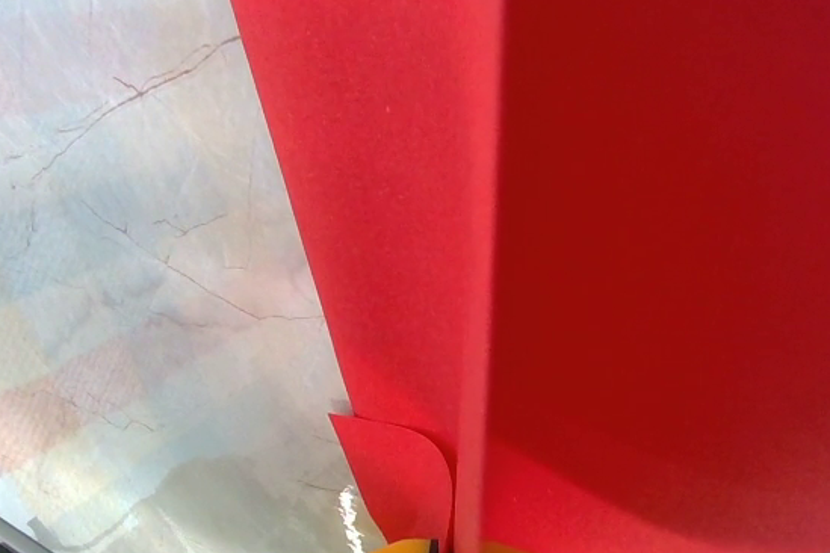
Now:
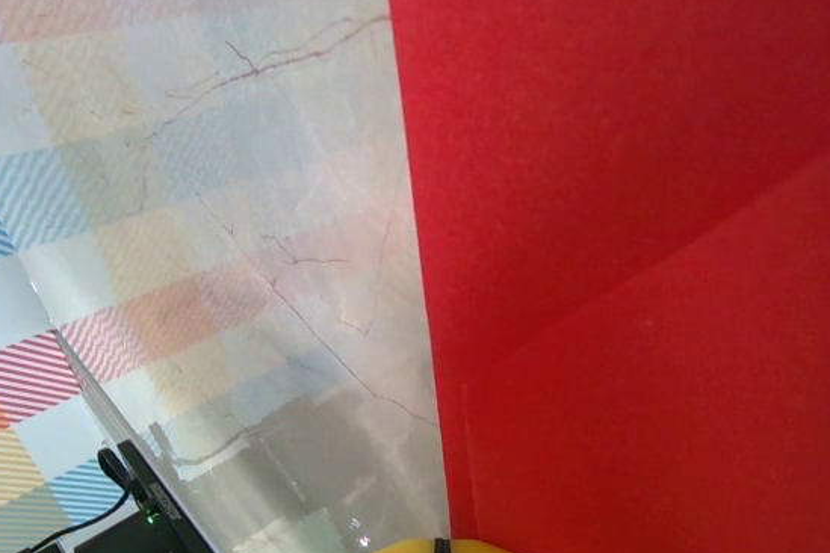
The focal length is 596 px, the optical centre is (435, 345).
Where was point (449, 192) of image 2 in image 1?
[285, 135]
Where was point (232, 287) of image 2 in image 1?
[127, 283]
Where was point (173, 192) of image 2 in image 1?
[64, 216]
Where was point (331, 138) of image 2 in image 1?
[203, 126]
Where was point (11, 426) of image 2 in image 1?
out of view
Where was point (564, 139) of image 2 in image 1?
[339, 85]
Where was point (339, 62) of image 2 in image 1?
[203, 74]
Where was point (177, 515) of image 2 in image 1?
out of view
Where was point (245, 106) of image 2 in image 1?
[133, 122]
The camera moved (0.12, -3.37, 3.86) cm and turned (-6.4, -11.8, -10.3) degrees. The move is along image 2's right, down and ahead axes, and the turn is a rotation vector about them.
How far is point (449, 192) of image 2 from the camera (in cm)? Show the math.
In image 1: (285, 135)
Lens distortion: small
With the camera's turn undone = (285, 135) rotated by (6.4, 11.8, 10.3) degrees = (453, 50)
Disparity in y = 50 - 192 = -142 px
Pixels from centre = 50 - 345 = -295 px
Depth = (focal length * move down - pixels from centre * move ahead) / disparity = (596 * (-3.37) - (-295) * 3.86) / (-142) = (-2008.52 - (-1138.7)) / (-142) = -869.82 / (-142) = 6.1 cm
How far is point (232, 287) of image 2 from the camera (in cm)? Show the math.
In image 1: (127, 283)
Lens distortion: small
With the camera's turn undone = (127, 283) rotated by (6.4, 11.8, 10.3) degrees = (285, 181)
Disparity in y = 181 - 287 = -106 px
Pixels from centre = 181 - 345 = -164 px
Depth = (focal length * move down - pixels from centre * move ahead) / disparity = (596 * (-3.37) - (-164) * 3.86) / (-106) = (-2008.52 - (-633.04)) / (-106) = -1375.48 / (-106) = 13.0 cm
